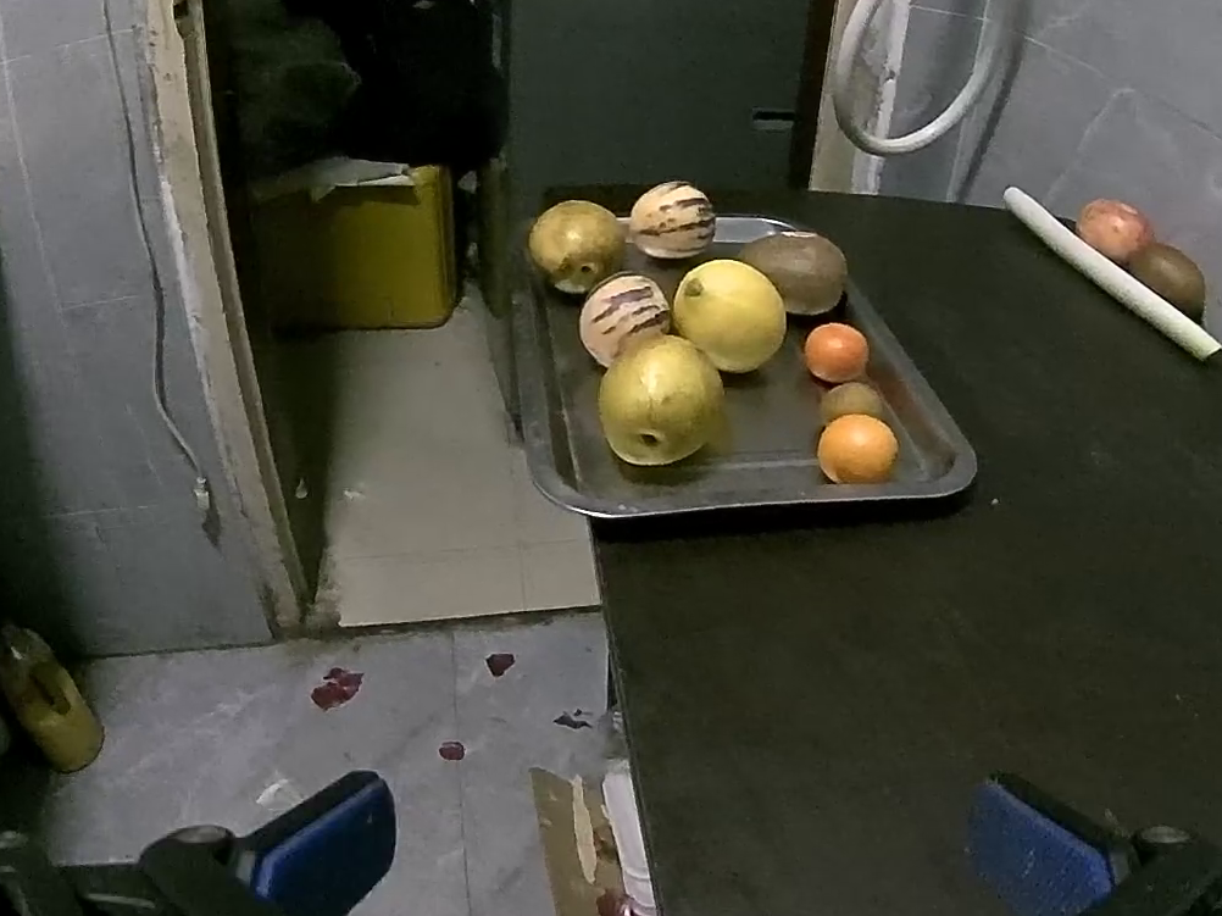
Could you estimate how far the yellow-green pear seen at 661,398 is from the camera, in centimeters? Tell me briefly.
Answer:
In camera coordinates, the yellow-green pear seen at 661,398 has a depth of 37 cm.
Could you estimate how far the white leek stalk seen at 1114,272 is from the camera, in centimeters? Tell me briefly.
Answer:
In camera coordinates, the white leek stalk seen at 1114,272 has a depth of 60 cm.
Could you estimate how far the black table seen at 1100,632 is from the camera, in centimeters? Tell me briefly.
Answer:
In camera coordinates, the black table seen at 1100,632 has a depth of 36 cm.
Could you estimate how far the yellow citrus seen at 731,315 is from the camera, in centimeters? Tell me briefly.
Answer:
In camera coordinates, the yellow citrus seen at 731,315 has a depth of 43 cm.
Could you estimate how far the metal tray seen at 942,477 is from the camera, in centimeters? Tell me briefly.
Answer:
In camera coordinates, the metal tray seen at 942,477 has a depth of 40 cm.
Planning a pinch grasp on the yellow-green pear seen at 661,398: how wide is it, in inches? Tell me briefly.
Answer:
To fit around the yellow-green pear seen at 661,398, the fingers should spread 2 in.
